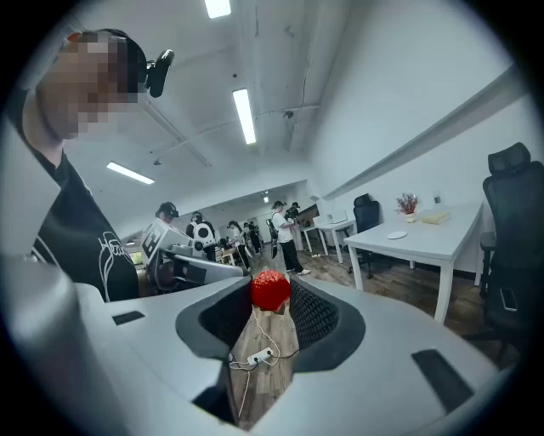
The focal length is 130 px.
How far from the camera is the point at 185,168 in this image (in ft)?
10.887

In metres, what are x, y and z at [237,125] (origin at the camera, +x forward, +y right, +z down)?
(2.360, -0.739, -1.911)

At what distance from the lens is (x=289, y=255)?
8.797 ft

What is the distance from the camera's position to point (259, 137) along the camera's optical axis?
2826 millimetres

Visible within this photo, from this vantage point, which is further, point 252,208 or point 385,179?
point 252,208

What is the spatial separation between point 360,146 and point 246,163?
113.72 inches

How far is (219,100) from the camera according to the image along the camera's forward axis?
1.657 m

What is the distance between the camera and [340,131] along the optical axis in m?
1.793

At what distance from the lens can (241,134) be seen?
2.683 meters

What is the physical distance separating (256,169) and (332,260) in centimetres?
305.5

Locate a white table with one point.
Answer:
(425, 249)

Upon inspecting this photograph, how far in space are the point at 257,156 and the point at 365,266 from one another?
3.692 meters

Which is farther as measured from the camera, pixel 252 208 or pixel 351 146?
pixel 252 208

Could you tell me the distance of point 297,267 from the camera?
2660 millimetres

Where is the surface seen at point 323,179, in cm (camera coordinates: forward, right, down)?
(297.7, 125.6, -89.3)

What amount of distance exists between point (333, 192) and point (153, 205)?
5375 mm

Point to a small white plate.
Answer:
(397, 235)

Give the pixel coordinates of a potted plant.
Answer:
(407,204)

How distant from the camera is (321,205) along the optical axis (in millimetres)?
3609

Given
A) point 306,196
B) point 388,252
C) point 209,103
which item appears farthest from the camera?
point 306,196
